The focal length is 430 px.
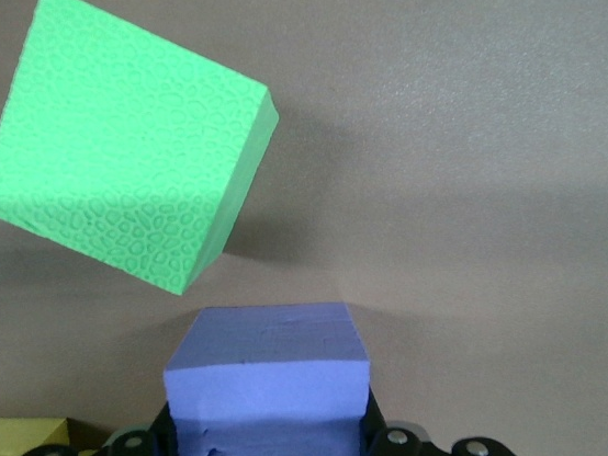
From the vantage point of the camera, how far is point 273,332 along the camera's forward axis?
146 mm

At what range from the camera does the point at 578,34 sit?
16.4cm

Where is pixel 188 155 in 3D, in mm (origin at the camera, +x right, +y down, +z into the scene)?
(-29, -18, 108)

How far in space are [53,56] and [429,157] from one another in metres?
0.130

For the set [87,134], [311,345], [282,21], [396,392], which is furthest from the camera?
[396,392]

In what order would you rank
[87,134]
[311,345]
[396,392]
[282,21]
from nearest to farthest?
[87,134], [311,345], [282,21], [396,392]

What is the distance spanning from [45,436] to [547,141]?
24.0cm

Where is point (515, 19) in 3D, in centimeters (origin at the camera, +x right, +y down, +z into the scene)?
(8.0, -8.0, 16.3)

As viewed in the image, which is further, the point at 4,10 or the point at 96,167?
the point at 4,10

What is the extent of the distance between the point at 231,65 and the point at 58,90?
73 mm

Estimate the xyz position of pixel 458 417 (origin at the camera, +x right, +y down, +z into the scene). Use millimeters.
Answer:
(69, 84, 185)

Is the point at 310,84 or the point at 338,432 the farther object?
the point at 310,84

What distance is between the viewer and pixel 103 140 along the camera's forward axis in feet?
0.353

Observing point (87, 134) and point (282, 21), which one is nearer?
point (87, 134)

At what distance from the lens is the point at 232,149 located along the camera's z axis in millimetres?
108

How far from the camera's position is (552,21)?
0.164 metres

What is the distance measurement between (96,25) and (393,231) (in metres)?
0.123

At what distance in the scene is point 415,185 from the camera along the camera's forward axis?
6.76 inches

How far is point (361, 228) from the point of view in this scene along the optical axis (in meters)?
0.174

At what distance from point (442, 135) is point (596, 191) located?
0.067m

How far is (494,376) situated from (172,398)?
0.448ft

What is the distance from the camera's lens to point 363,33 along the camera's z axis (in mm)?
164

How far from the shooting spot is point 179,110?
10.6 cm
